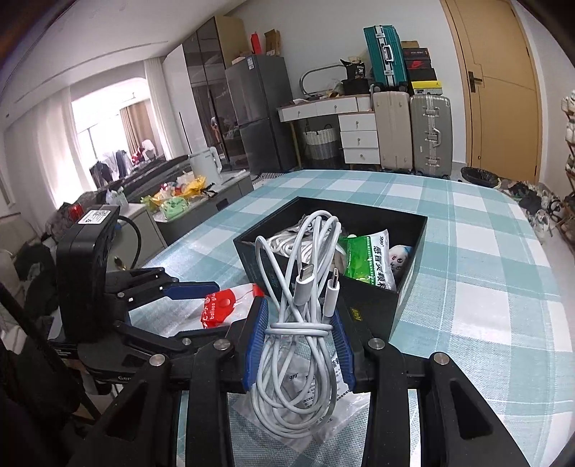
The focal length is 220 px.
Of the point at (167,138) and the point at (244,213), the one sitting further away is the point at (167,138).
Of the point at (458,313) and the point at (221,373), the one sitting further away is the point at (458,313).
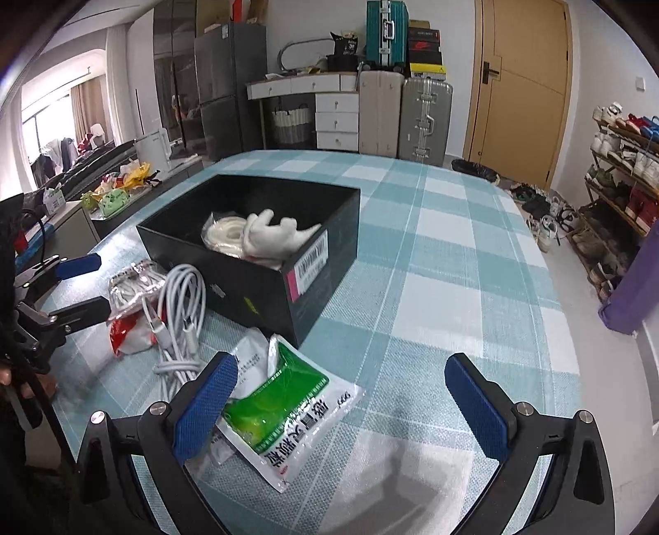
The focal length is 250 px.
Of the point at (288,245) and the point at (354,99), the one sitting further away is the point at (354,99).
Of the point at (170,378) and the point at (247,102), the one sitting further away is the point at (247,102).
